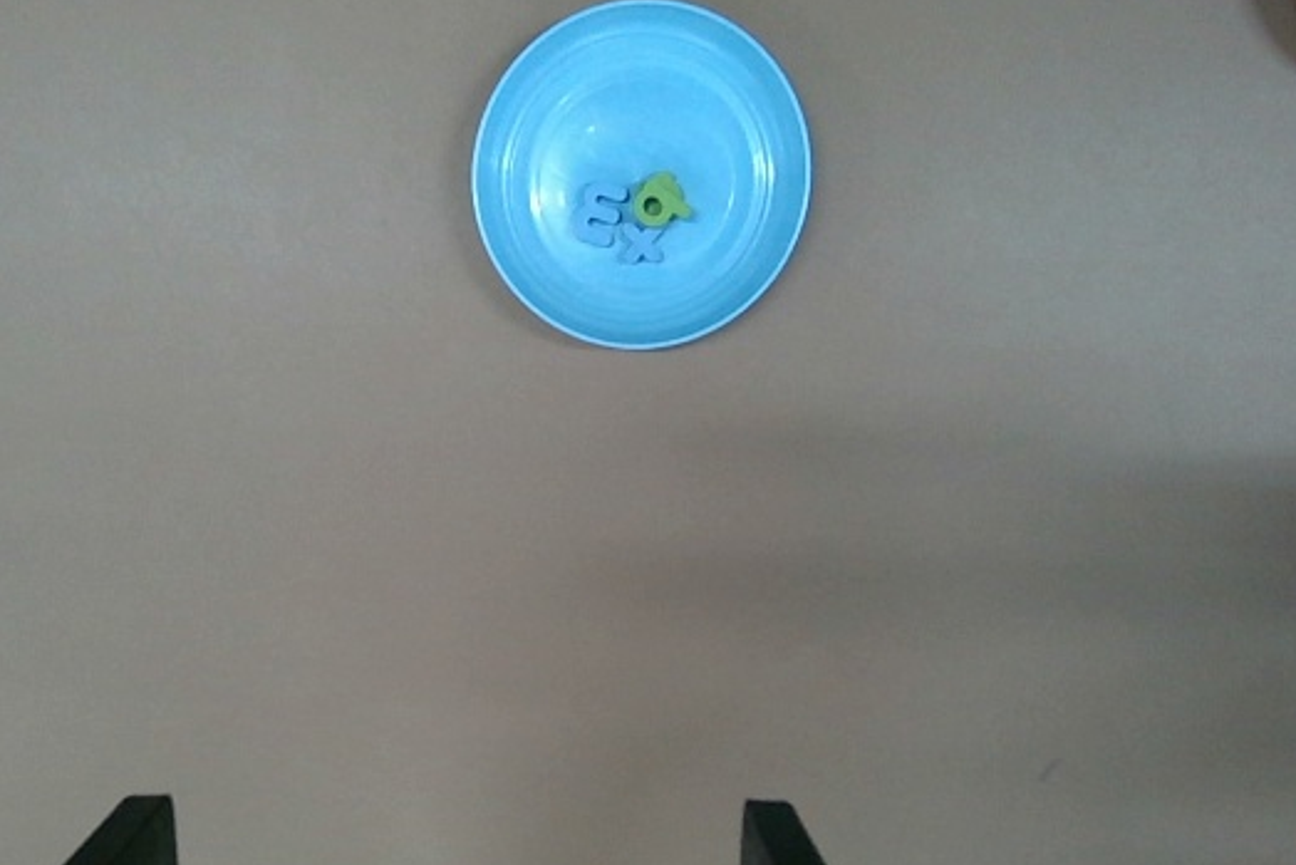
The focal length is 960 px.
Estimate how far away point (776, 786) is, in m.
0.668
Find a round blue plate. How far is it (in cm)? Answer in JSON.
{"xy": [645, 85], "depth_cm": 57.0}
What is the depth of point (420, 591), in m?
0.646
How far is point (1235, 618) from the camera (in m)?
0.636
